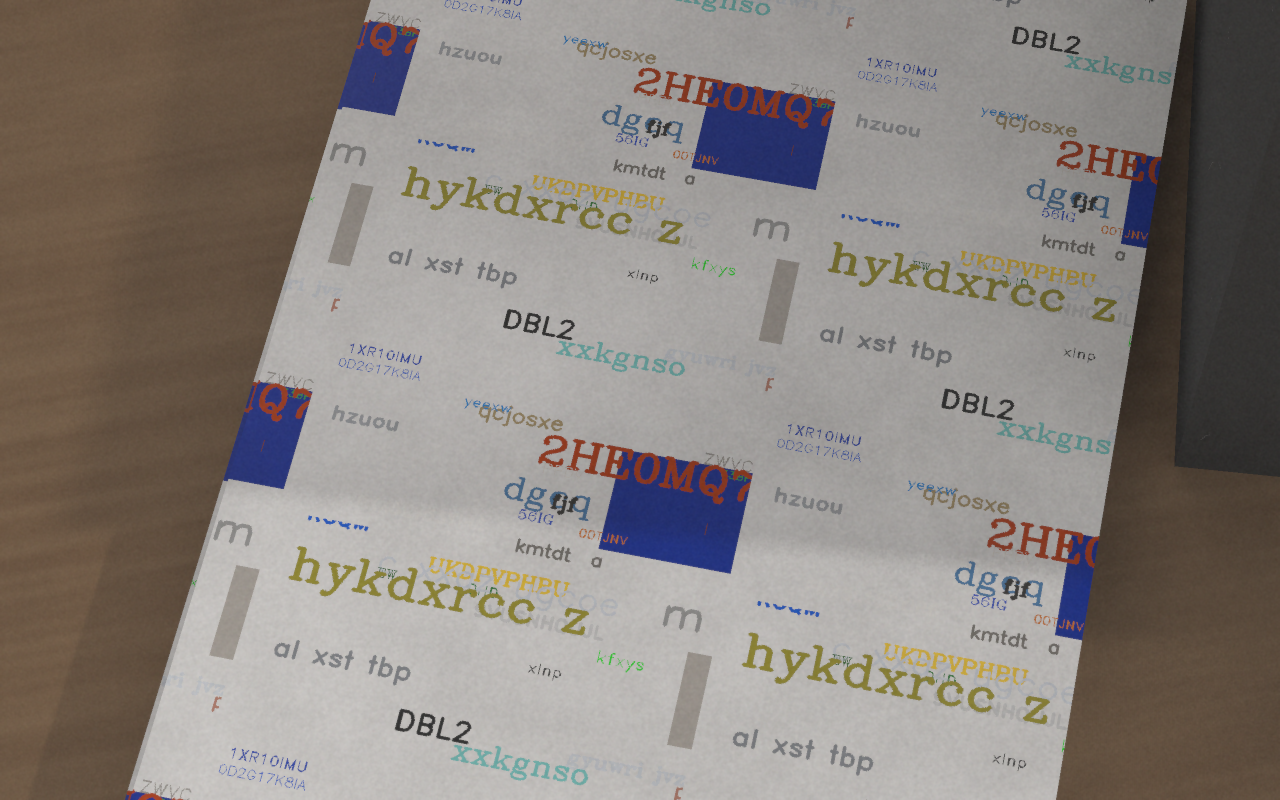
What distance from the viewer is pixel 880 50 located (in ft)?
1.842

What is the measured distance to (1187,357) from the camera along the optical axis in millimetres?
534

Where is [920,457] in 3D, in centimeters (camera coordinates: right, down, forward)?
(4.4, 0.9, 52.4)

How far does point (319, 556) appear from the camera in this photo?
517 millimetres

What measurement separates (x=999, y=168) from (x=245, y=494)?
5.36 inches

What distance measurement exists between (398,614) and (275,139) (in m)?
0.100

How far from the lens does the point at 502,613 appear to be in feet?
1.679

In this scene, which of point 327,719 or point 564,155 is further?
point 564,155

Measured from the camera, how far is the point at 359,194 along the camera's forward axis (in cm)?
54.8

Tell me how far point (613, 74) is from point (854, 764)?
0.429ft

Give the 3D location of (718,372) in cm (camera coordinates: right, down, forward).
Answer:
(1.3, -0.4, 53.2)

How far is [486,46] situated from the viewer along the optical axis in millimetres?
562

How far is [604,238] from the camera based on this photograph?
544 millimetres

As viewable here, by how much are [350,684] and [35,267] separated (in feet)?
0.333

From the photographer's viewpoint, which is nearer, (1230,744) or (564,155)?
(1230,744)

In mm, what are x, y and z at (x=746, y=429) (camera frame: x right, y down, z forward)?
(17, 5, 527)

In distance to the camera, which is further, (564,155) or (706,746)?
(564,155)

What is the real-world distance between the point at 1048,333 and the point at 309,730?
5.32 inches

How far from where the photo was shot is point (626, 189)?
0.548 meters

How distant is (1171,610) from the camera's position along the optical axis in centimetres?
52.5
